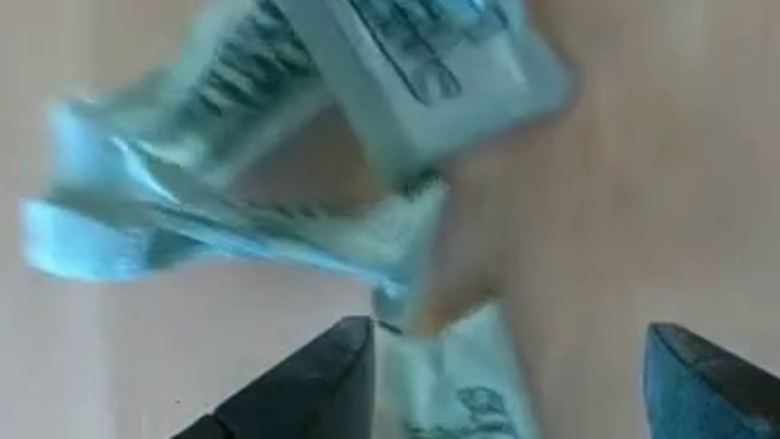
**Question:** Which direction, up or down in its own view, must the hand go to point right at the paper near (442, 70)?
**Answer:** I'd say up.

**Question:** Is the paper near (442, 70) located at the right of the gripper, in this picture? Write 1 for yes and 0 for no.
**Answer:** 0

**Question:** What's the approach-axis offset to the paper near (442, 70) from the fingertips in m?
**Answer:** Close to 0.012 m.

